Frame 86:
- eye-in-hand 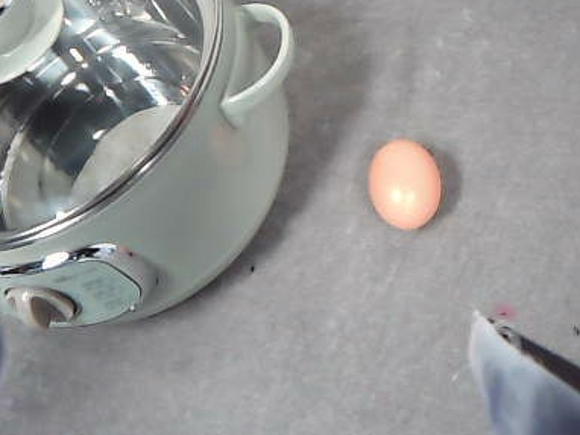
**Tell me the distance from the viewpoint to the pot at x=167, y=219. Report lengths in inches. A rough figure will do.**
15 inches

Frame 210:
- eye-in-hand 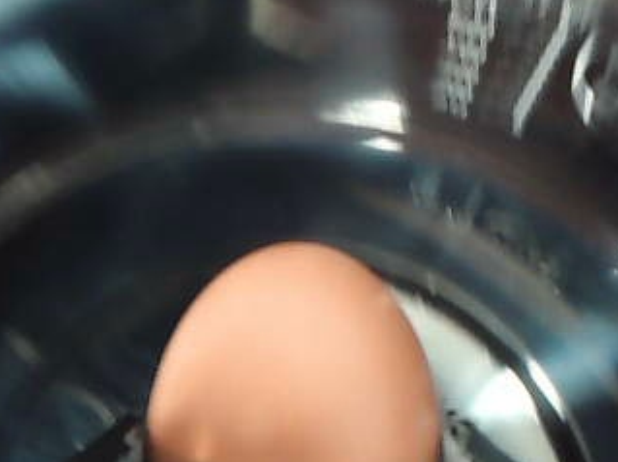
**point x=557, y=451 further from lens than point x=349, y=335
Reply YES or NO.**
YES

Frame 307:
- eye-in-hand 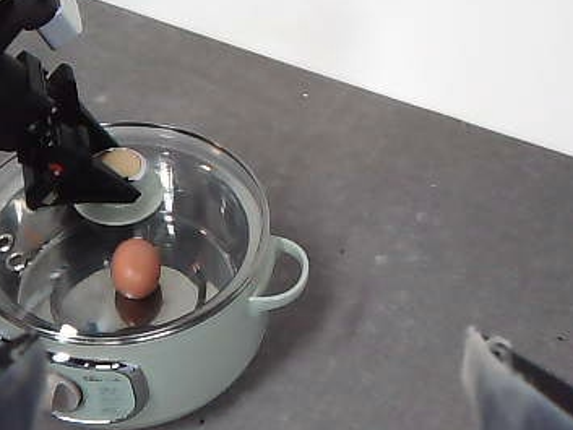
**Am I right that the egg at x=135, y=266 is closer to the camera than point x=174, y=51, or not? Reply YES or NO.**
YES

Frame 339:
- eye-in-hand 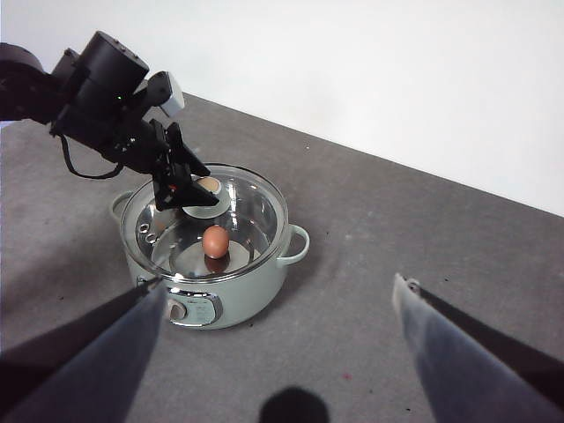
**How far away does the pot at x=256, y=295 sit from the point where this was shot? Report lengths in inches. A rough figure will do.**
22 inches

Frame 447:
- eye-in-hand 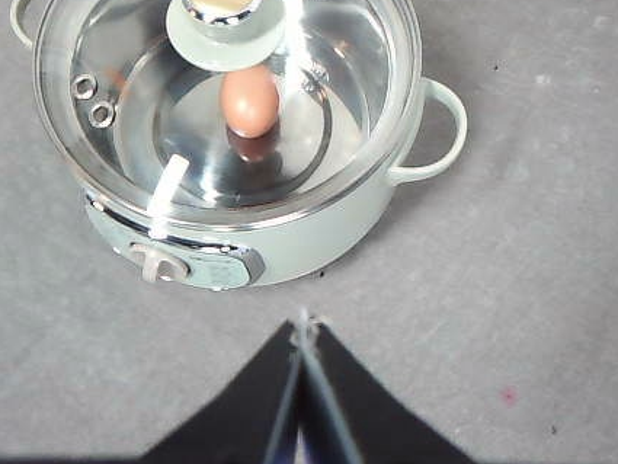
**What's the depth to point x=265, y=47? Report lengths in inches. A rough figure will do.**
15 inches

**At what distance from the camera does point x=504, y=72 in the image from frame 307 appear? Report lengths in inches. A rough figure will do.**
34 inches

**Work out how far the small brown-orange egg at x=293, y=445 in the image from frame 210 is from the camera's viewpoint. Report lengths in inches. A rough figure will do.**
4 inches

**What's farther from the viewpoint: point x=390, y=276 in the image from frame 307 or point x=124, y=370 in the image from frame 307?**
point x=390, y=276 in the image from frame 307

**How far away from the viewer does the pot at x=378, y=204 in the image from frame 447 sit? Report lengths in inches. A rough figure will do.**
17 inches

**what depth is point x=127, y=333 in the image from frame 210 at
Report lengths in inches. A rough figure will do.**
8 inches

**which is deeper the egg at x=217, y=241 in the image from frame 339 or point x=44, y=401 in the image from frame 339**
the egg at x=217, y=241 in the image from frame 339

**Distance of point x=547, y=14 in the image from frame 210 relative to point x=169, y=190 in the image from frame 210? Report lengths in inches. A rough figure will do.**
3 inches

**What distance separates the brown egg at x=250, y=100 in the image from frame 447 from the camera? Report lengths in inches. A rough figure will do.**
17 inches

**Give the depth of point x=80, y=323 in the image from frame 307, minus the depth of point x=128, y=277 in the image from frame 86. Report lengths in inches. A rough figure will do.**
10 inches

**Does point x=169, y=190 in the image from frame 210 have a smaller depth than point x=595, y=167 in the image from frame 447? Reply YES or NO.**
YES

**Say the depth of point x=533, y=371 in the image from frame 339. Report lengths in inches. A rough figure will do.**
3 inches

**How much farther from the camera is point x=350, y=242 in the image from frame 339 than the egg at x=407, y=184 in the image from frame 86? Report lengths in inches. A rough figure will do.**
13 inches

